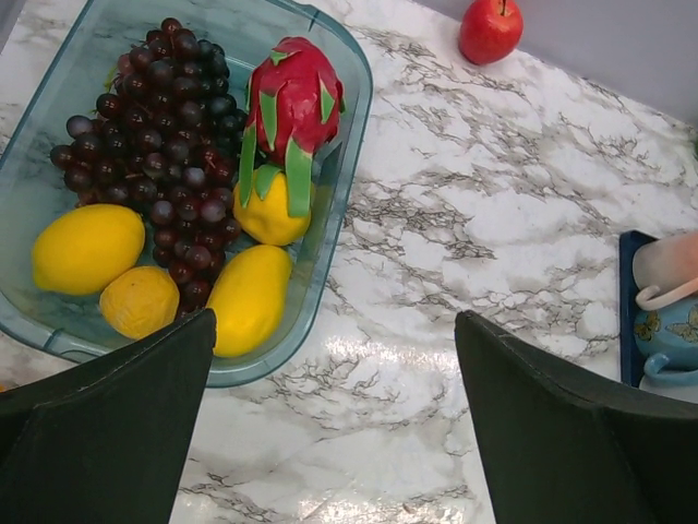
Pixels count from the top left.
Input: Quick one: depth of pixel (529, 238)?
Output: ~0.545 meters
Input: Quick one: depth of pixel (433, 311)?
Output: ~0.479 meters
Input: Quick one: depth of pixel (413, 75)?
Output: ~0.545 meters
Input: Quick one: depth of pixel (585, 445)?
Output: ~0.067 meters
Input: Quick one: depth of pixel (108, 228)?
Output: ~0.335 meters
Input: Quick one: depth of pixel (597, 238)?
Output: ~0.582 meters
